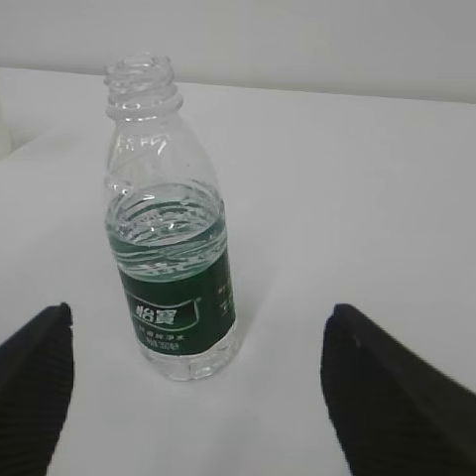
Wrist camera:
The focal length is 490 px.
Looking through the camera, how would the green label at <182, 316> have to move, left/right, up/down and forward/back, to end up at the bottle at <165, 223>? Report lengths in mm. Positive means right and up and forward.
(-7, +47, -24)
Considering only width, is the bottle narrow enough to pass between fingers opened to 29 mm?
no
